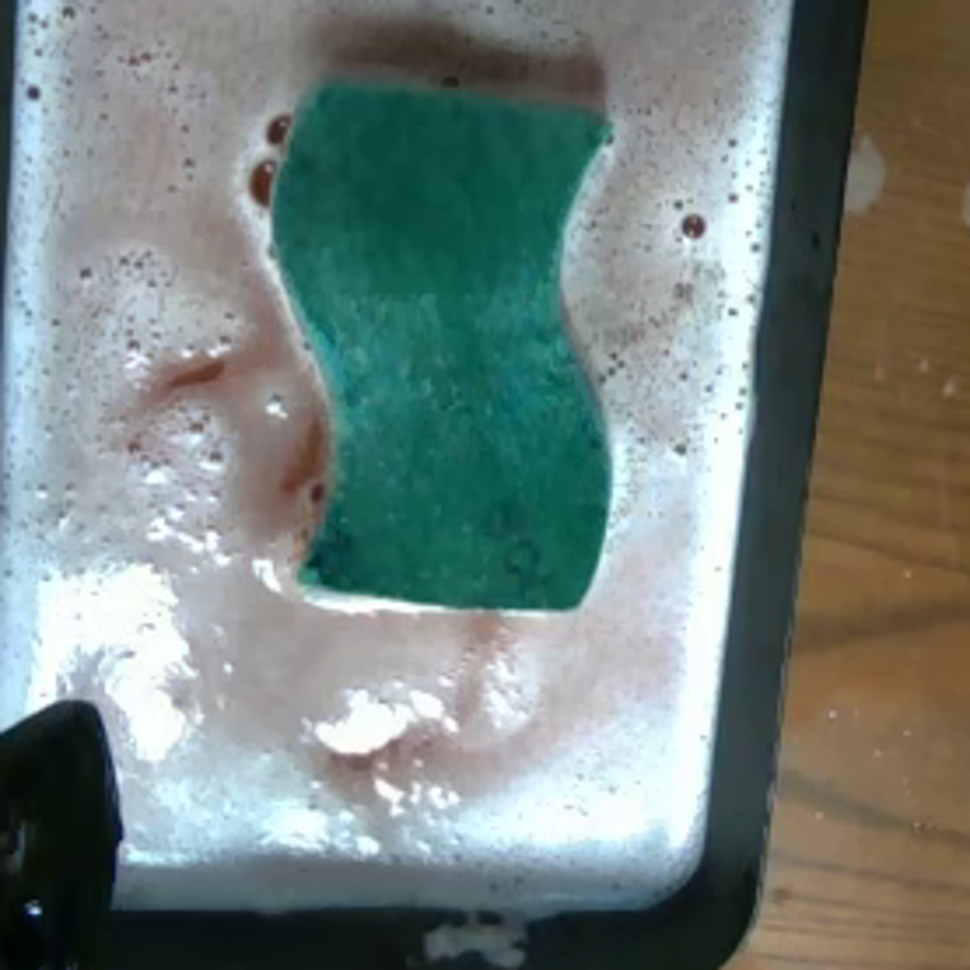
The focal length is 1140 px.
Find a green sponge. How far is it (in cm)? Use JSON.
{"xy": [428, 176], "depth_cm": 24.7}
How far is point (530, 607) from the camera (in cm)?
25.7
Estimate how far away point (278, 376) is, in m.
0.263
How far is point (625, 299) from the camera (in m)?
0.274
